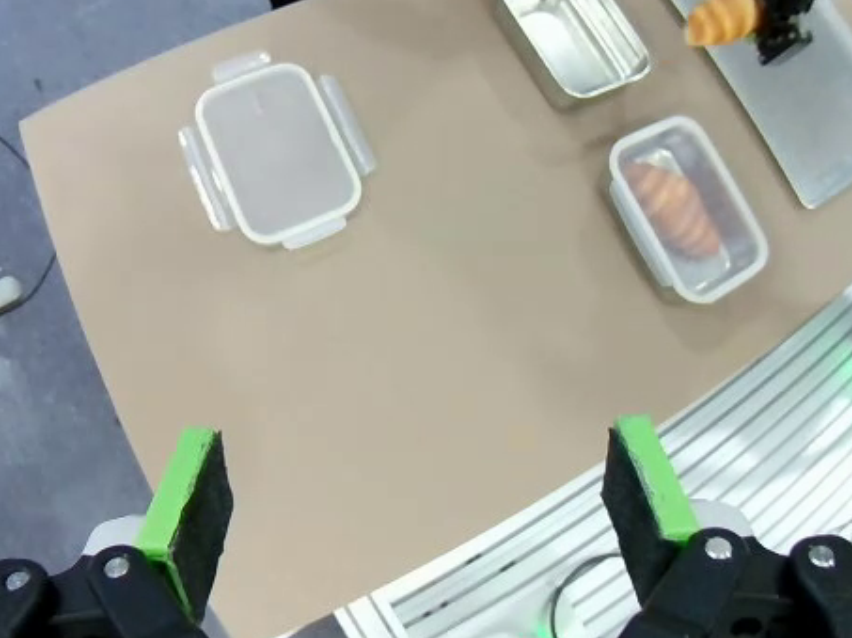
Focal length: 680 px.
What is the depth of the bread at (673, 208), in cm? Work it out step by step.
True span ≈ 11.8 cm
Endpoints: (651, 166), (701, 259)
Span in pixels = √((701 − 651)² + (259 − 166)²) = 106 px
Depth = focal length × true span ÷ span in pixels = 680 × 11.8 ÷ 106 = 75.7 cm
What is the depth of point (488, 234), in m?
0.697
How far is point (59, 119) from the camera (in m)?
0.667
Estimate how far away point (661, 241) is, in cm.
72.2
